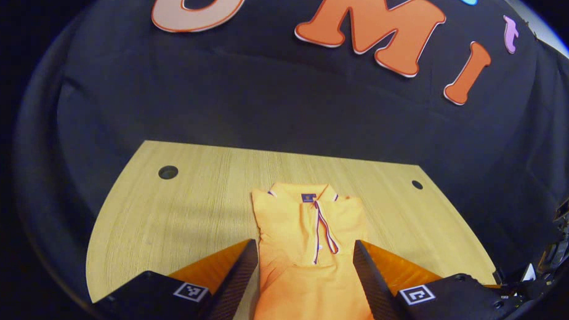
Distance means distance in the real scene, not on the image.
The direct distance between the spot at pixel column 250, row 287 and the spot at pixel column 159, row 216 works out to 0.250 m.
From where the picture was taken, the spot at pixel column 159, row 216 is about 0.348 m away.
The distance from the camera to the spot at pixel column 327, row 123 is 0.552 m.
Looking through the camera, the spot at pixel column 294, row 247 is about 0.358 m away.
